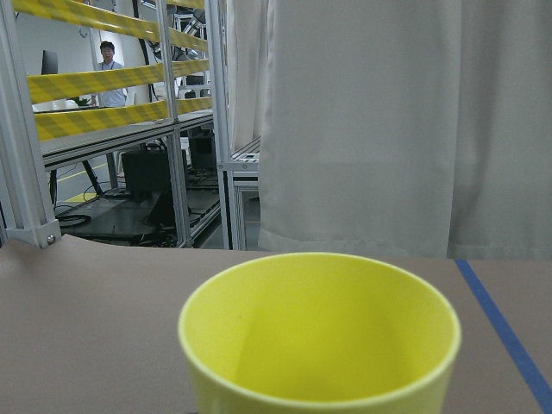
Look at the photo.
<question>What's the depth to point (9, 43)? Reply in plain English.</question>
<answer>Point (9, 43) lies at roughly 0.35 meters from the camera.</answer>
<question>distance camera point (94, 145)
Reply in plain English.</question>
<answer>The distance between the lens and point (94, 145) is 1.47 meters.</answer>
<question>Is point (185, 295) set back farther from the camera than point (140, 70)? Write 1 for yes and 0 for no.</question>
<answer>0</answer>
<question>How far is point (105, 22) from me, looking through this camera? Reply in plain English.</question>
<answer>The camera is separated from point (105, 22) by 1.56 meters.</answer>
<question>Let me know the depth of point (84, 72). Reply in plain English.</question>
<answer>In camera coordinates, point (84, 72) has a depth of 1.46 meters.</answer>
<question>depth of point (505, 283)
Reply in plain English.</question>
<answer>The camera is separated from point (505, 283) by 0.31 meters.</answer>
<question>If you measured straight from point (94, 145) to point (9, 43) with a ruler, what would you get? Reply in plain English.</question>
<answer>As the crow flies, point (94, 145) to point (9, 43) is 1.20 meters.</answer>
